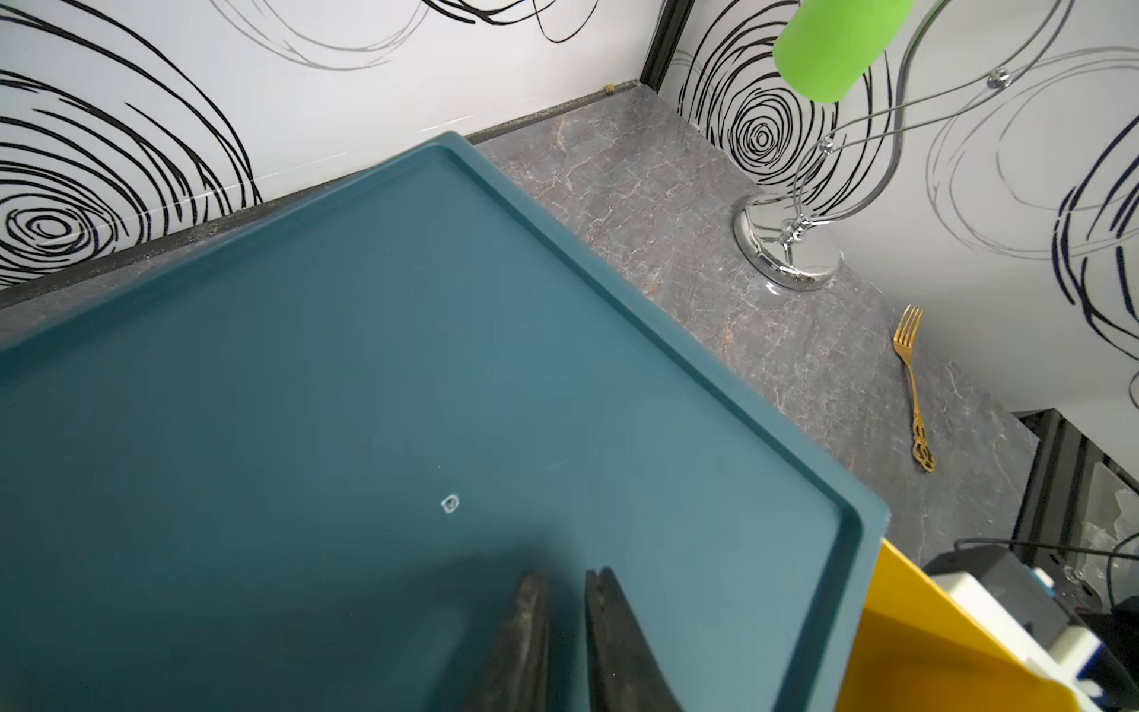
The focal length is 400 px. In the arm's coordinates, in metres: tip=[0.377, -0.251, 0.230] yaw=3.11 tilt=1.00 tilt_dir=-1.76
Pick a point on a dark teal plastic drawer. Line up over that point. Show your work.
Dark teal plastic drawer: at (401, 349)
Where the gripper would land: (565, 586)
Gap right in the picture ≈ -0.049 m
Gap up in the picture ≈ 0.058 m
Picture right, in the arm's axes = (cos(yaw), sin(yaw)) = (cos(3.11), sin(3.11)) = (-1.000, 0.032)
Picture up, in the arm's axes = (-sin(yaw), cos(yaw)) = (-0.032, -1.000)
Move = gap right × picture right + gap up × picture up = -0.049 × (-1.000, 0.032) + 0.058 × (-0.032, -1.000) = (0.047, -0.060) m
Target = tip + move = (0.377, -0.251) + (0.047, -0.060) = (0.424, -0.311) m
Length of the move = √(0.047² + (-0.060)²) = 0.076 m
Lined up before moving (within 0.02 m)? 0.076 ≥ 0.02, so no
